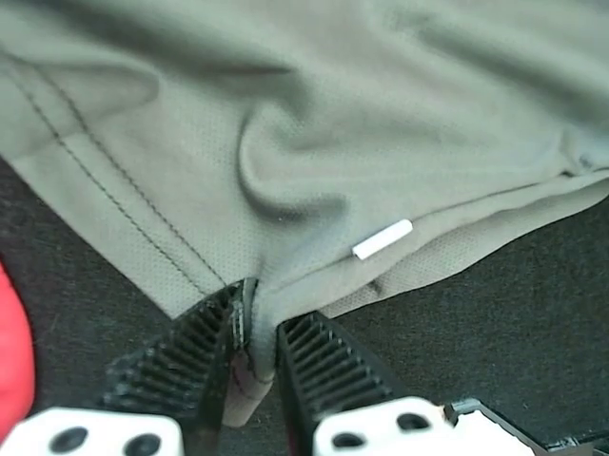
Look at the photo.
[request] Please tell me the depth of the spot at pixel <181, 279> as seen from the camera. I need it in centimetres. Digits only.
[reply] 15.3
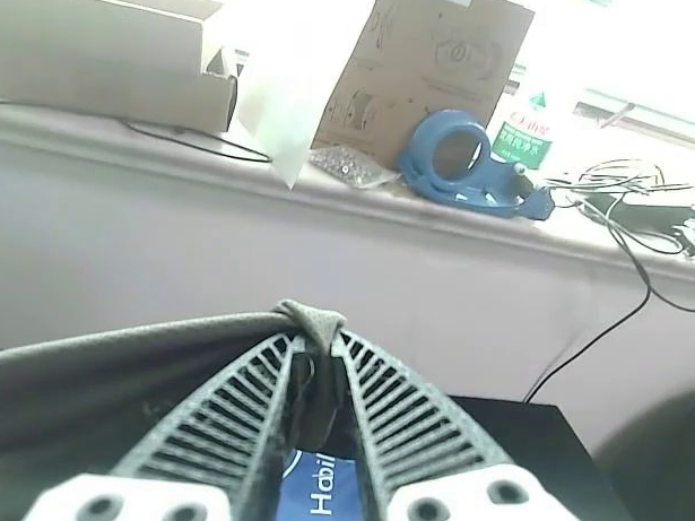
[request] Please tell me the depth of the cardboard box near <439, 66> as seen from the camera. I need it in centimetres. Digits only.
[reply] 48.2
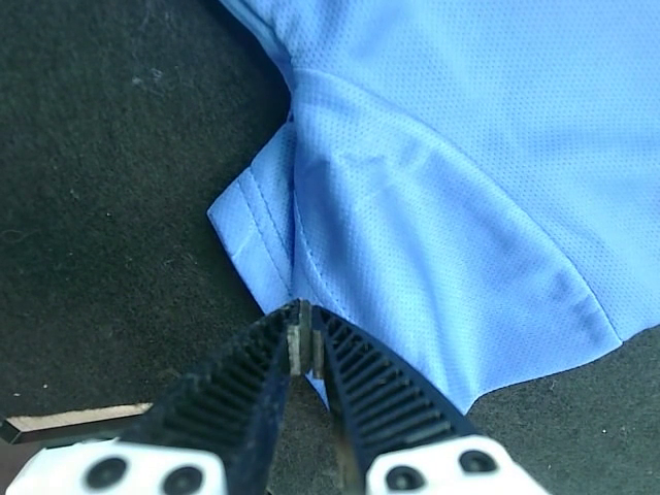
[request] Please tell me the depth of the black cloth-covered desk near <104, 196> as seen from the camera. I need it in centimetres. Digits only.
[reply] 14.7
